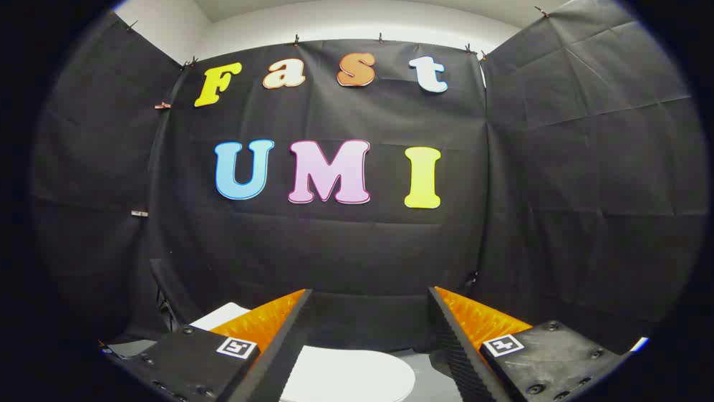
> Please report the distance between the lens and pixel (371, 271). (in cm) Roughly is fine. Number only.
98
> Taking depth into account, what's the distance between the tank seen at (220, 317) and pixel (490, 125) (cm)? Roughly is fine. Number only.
146
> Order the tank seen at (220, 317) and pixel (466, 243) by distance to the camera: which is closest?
tank seen at (220, 317)
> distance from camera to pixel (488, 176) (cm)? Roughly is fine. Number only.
96
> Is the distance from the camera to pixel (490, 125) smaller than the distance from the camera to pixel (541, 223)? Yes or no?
no
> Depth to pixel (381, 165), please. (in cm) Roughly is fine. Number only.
98
